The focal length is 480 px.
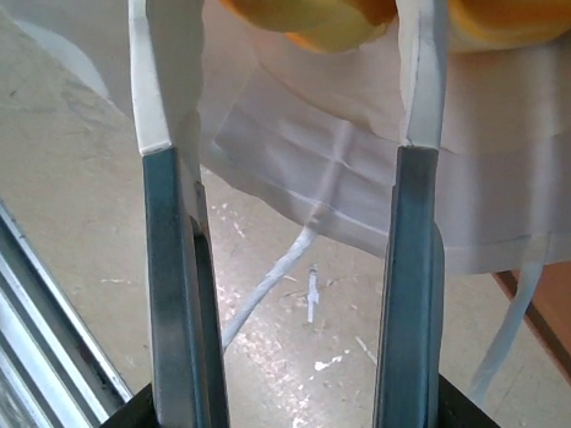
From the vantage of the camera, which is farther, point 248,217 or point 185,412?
point 248,217

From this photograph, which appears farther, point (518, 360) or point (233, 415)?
point (233, 415)

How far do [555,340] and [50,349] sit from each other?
1.122ft

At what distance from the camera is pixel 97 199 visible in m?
0.340

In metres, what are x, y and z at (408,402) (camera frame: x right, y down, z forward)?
(0.019, 0.030, 0.074)

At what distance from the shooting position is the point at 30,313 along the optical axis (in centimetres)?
35.9

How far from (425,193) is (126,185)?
28.2cm

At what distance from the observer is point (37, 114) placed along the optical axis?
13.77 inches

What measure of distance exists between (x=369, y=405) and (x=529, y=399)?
9.4cm

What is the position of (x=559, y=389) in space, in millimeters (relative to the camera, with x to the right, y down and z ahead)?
(158, 101, 270)

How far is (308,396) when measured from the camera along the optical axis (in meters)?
0.306

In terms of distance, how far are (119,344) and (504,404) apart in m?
0.256

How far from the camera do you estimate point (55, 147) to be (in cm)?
34.7

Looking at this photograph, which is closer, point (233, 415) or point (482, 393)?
point (482, 393)

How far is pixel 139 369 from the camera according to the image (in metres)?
0.336

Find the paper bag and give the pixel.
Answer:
[536, 149]

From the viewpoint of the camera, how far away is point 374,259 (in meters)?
0.293

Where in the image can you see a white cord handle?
[272,278]

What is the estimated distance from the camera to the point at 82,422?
0.350m
